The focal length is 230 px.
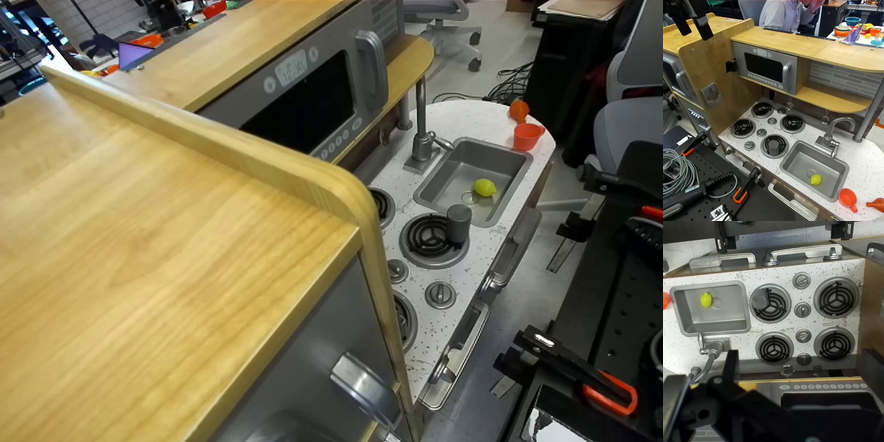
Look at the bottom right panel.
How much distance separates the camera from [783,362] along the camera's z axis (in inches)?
31.42

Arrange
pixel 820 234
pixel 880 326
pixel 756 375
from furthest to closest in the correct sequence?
pixel 820 234 > pixel 756 375 > pixel 880 326

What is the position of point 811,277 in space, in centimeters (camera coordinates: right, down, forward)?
(11.1, -15.9, 66.9)

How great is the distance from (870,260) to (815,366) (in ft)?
1.25

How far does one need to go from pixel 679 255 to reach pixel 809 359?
89.4cm

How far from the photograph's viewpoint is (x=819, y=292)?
68.6 cm

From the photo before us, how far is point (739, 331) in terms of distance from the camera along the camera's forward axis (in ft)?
2.49

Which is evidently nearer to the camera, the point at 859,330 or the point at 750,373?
the point at 859,330

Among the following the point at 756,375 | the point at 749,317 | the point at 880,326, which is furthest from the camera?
the point at 756,375

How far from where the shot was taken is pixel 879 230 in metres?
1.05

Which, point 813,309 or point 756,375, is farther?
point 756,375

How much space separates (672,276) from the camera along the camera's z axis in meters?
0.70

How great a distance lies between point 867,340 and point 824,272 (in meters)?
0.24

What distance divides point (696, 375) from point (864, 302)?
612mm

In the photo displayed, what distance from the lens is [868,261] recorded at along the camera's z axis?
625 millimetres

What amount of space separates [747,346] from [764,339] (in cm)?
6.6

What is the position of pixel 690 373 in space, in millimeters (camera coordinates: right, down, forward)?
(-302, 153, 809)

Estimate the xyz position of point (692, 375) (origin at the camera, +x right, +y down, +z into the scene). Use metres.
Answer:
(-0.293, 0.158, 0.799)

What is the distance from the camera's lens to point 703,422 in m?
0.10

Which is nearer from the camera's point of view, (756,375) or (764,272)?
(764,272)

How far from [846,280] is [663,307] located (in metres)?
0.56

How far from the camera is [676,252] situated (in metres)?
1.18

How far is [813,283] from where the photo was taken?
676 millimetres
